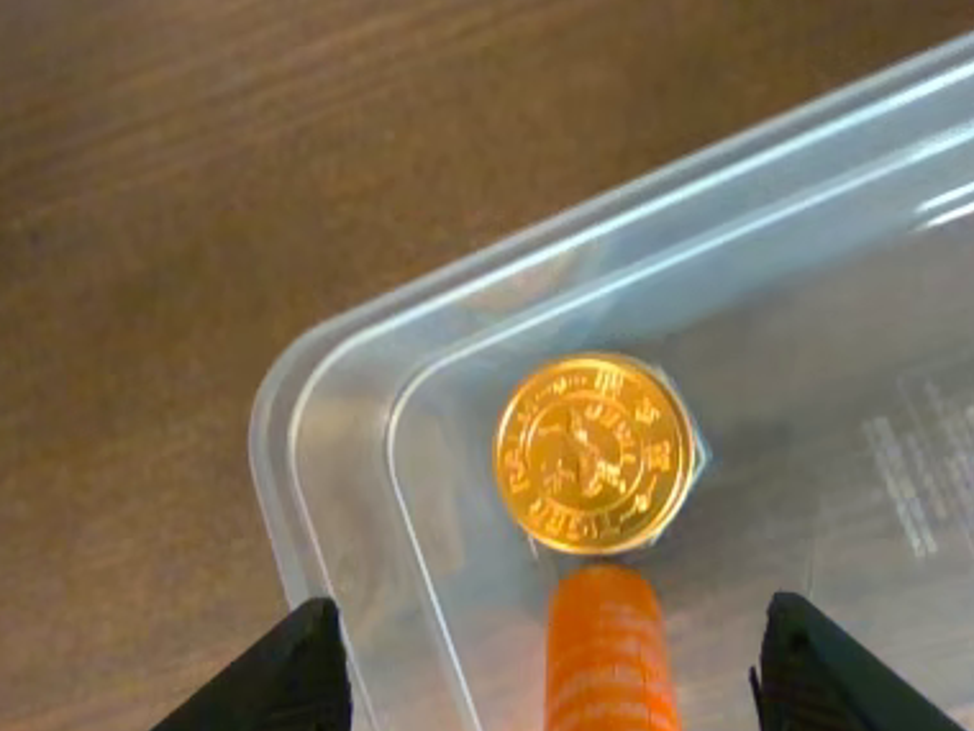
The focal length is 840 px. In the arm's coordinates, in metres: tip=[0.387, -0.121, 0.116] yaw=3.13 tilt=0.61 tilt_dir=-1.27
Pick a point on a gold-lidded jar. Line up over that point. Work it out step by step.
Gold-lidded jar: pixel (595, 455)
Where the gripper would land: (628, 562)
Error right in the picture: about -0.006 m
Error up in the picture: about 0.020 m
Picture right, in the arm's axes = (cos(yaw), sin(yaw)) = (cos(3.13), sin(3.13)) = (-1.000, 0.012)
Picture up, in the arm's axes = (-sin(yaw), cos(yaw)) = (-0.012, -1.000)
Move = error right * picture right + error up * picture up = -0.006 * (-1.000, 0.012) + 0.020 * (-0.012, -1.000) = (0.006, -0.020) m
New position = tip + move = (0.387, -0.121) + (0.006, -0.020) = (0.393, -0.141) m
Length of the move = sqrt(0.006^2 + (-0.020)^2) = 0.021 m
Lined up already (within 0.02 m)? 0.021 >= 0.02, so no
